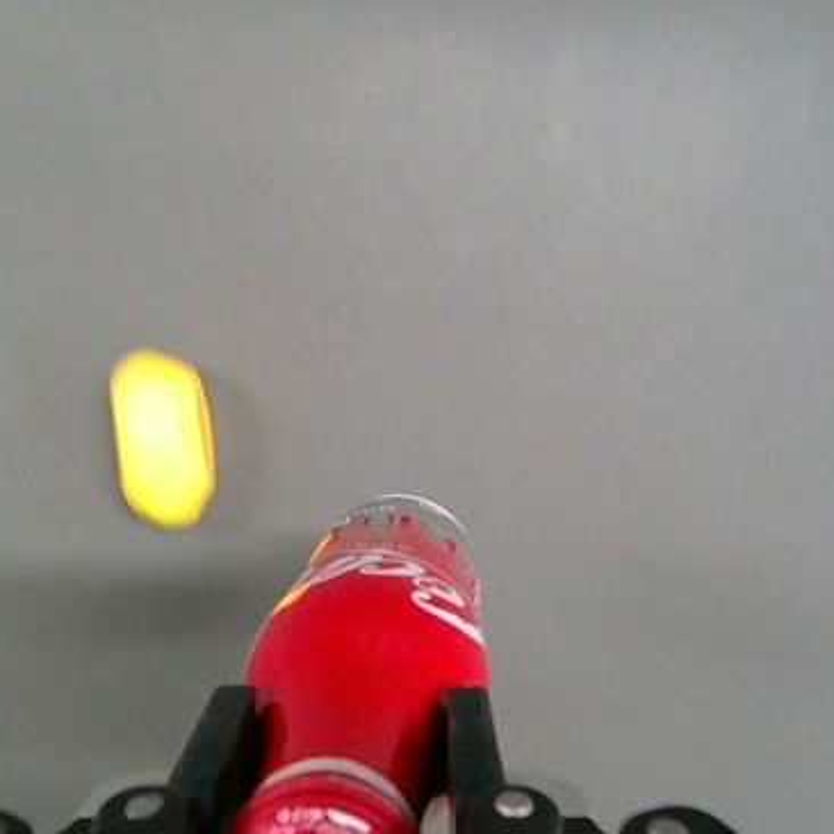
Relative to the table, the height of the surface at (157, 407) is 1.7 inches.
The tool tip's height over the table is 12.1 inches.
